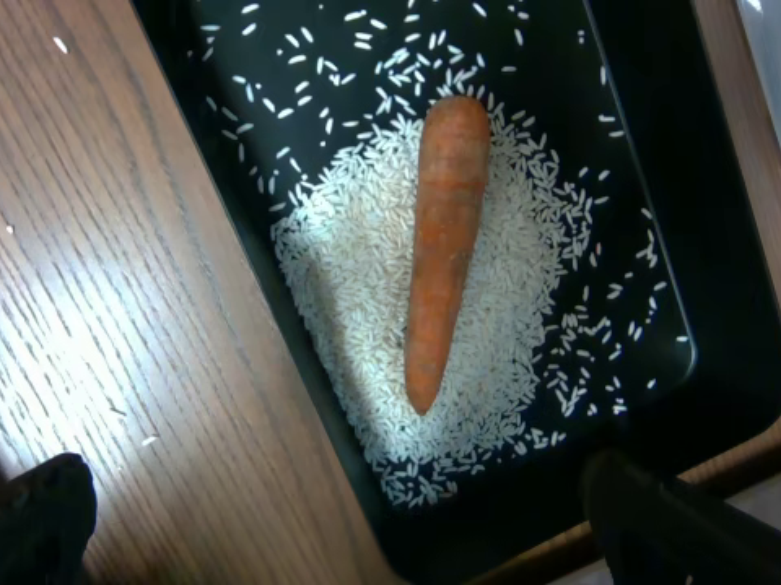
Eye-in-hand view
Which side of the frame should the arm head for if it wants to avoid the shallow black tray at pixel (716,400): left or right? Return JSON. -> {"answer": "left"}
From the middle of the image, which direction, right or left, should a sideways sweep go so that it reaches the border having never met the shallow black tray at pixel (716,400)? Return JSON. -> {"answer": "left"}
